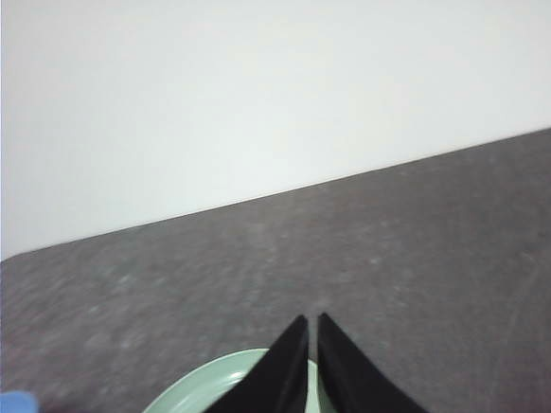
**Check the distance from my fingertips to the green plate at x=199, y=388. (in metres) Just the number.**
0.339

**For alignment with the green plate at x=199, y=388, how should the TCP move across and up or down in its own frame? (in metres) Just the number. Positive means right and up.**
(-0.109, -0.227)

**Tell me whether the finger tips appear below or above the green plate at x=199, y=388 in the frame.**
above

